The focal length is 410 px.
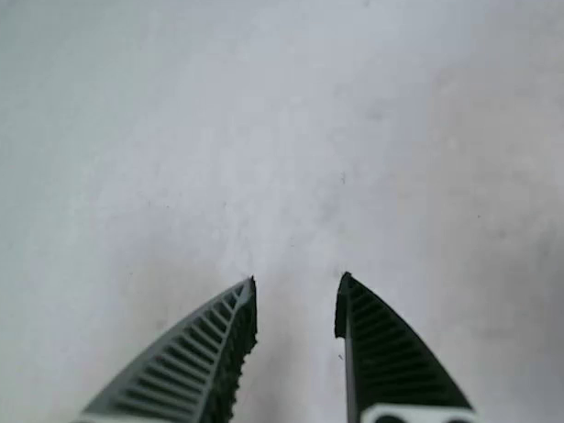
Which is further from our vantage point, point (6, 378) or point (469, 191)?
point (6, 378)

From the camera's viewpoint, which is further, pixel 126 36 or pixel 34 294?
pixel 126 36

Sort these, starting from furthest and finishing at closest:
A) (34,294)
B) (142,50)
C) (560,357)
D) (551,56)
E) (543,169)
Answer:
(142,50), (34,294), (551,56), (543,169), (560,357)

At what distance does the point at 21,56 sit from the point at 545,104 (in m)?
0.360

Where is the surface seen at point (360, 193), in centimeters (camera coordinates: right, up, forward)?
(3.6, 0.8, 18.8)

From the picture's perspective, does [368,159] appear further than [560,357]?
Yes

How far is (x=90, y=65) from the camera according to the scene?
295mm

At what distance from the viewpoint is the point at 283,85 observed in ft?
0.761

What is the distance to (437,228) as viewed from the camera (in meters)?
0.171

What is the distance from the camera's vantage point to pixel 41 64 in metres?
0.313

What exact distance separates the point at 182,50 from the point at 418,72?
0.151 meters

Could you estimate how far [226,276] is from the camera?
0.620 ft

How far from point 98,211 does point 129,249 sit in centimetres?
3.5

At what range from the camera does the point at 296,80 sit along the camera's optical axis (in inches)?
9.08

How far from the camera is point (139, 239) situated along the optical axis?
0.213 meters

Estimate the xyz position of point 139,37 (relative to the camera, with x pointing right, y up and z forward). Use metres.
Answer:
(-0.100, 0.122, 0.293)

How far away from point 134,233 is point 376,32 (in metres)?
0.169

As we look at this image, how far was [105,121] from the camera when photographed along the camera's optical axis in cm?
26.3

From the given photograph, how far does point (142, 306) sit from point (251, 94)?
0.127 metres

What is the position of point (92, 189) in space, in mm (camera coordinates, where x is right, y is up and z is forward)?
(-109, 13, 239)

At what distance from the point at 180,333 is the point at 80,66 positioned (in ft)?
0.872

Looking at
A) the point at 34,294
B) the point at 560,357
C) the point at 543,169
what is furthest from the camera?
the point at 34,294

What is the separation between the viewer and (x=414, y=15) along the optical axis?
227 millimetres
